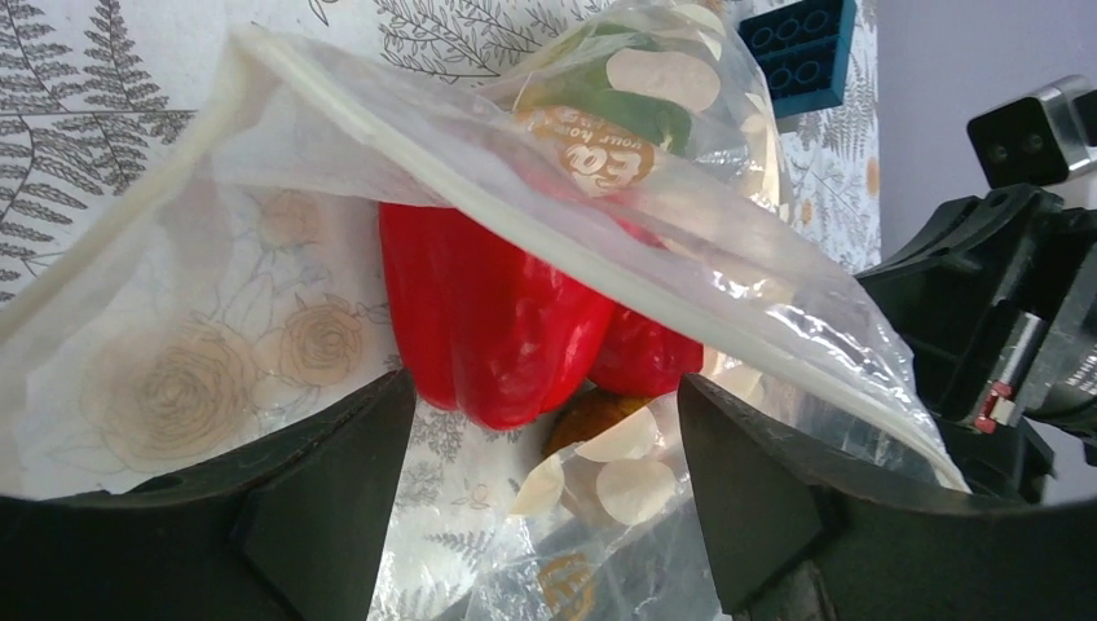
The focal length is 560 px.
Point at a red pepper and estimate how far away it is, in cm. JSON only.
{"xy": [501, 324], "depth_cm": 16.3}
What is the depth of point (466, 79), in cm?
21.0
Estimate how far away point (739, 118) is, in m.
0.190
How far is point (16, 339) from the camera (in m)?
0.126
